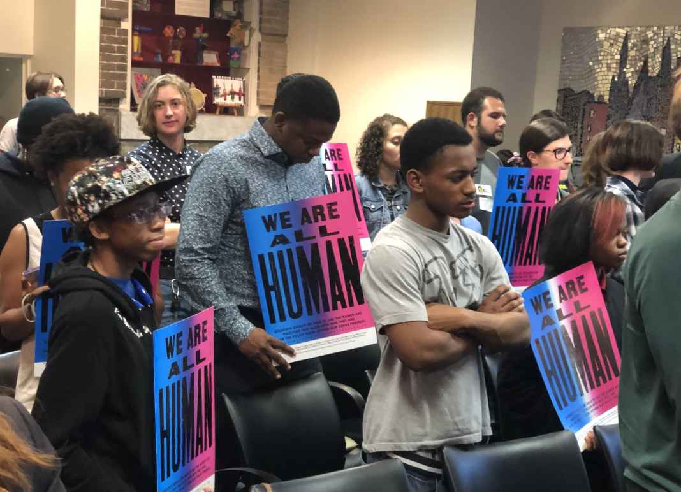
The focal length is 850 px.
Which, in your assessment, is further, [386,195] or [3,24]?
[3,24]

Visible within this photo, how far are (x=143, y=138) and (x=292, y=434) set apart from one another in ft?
21.0

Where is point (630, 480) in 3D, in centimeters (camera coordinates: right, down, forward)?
(57, 46, 167)

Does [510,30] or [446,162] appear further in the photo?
[510,30]

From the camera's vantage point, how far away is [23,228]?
2445 millimetres

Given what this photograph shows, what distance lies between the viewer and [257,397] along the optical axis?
104 inches

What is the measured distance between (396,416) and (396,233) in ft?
1.48

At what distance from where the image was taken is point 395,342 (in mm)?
2049

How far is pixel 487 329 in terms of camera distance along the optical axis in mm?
2061

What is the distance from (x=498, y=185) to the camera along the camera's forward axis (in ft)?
11.7

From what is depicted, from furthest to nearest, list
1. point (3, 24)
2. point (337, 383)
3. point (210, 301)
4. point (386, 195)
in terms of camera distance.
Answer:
point (3, 24) > point (386, 195) > point (337, 383) > point (210, 301)

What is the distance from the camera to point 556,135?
171 inches

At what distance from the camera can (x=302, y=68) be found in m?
9.95

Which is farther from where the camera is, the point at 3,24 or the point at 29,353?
the point at 3,24

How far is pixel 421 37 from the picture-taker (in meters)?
8.78

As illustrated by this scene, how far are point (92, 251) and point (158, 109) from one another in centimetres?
209

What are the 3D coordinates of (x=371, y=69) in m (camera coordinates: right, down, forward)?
(0.33, -1.91, 9.23)

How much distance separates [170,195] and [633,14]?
20.4 feet

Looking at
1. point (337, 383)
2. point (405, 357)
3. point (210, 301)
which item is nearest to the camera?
point (405, 357)

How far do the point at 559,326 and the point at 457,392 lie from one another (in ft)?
2.29

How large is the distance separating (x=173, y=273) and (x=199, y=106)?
6.19 m

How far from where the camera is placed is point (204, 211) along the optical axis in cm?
250

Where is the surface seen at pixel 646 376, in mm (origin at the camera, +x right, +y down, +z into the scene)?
(579, 246, 1613)
